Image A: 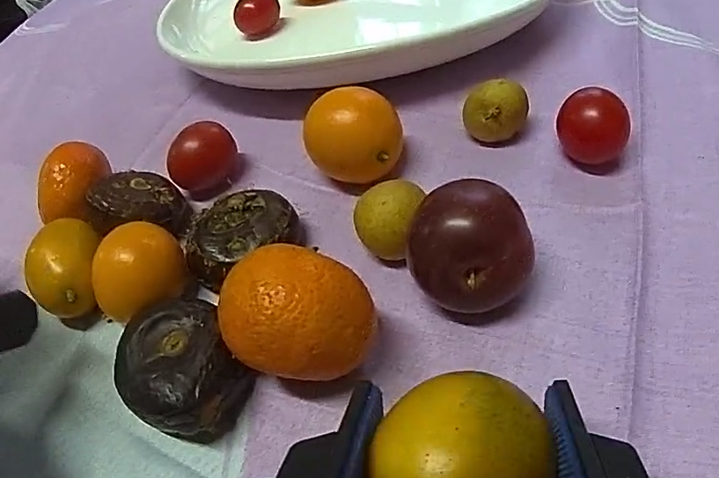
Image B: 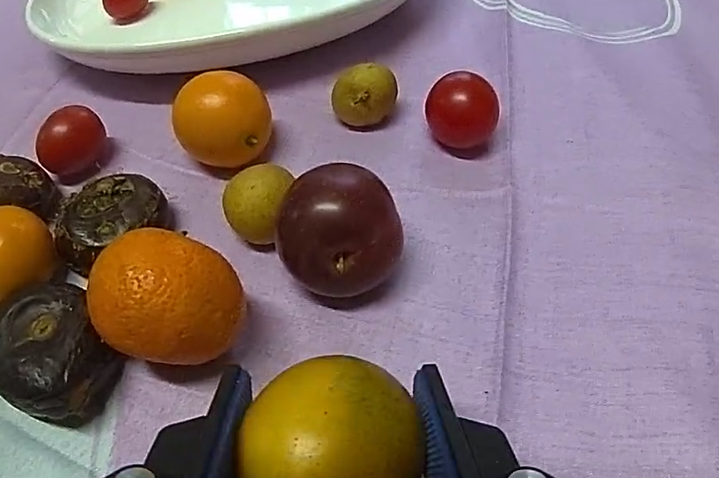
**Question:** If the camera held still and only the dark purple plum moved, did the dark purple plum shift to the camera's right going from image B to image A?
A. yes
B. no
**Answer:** A.

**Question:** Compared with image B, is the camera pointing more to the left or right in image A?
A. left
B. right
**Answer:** A.

